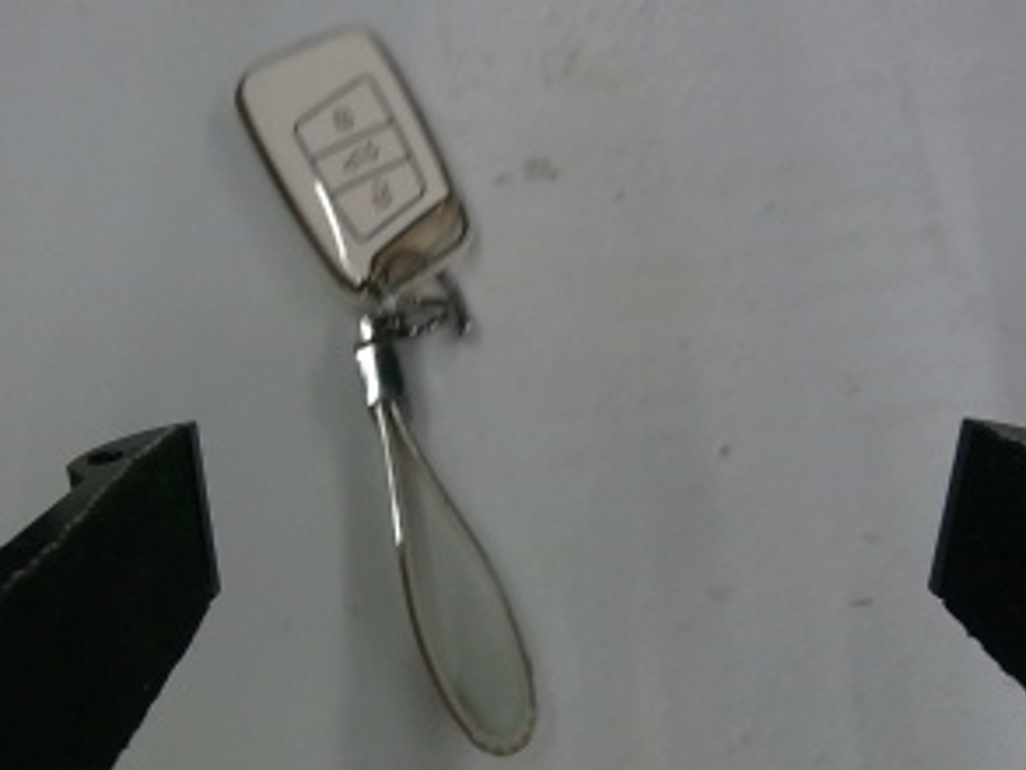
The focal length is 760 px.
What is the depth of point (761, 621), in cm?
16.8
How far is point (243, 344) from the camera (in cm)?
18.0
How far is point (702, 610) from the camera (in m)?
0.17
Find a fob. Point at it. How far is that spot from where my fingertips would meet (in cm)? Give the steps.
Where the fingertips would meet: pixel (549, 463), depth ~ 11.2 cm
Fob: pixel (334, 120), depth ~ 19.2 cm
Forward = object depth - fingertip depth = 19.2 - 11.2 = 8.0 cm
Right of the fingertips ~ -4.8 cm
Down from the fingertips ~ -8.2 cm
Straight-line distance = sqrt(forward**2 + right**2 + down**2) = sqrt(8.0**2 + (-4.8)**2 + (-8.2)**2) = 12.4 cm
